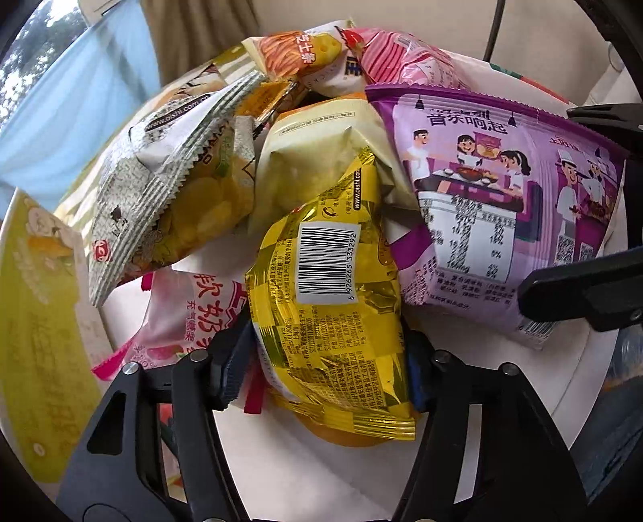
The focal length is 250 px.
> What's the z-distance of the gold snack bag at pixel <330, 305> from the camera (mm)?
~82 mm.
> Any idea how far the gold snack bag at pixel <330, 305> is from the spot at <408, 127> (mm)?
~75 mm.
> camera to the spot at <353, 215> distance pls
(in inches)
~3.6 in.
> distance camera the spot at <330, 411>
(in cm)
~7.9 cm.
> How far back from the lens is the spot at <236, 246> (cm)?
~15.7 cm.
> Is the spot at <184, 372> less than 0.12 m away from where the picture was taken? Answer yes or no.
Yes.
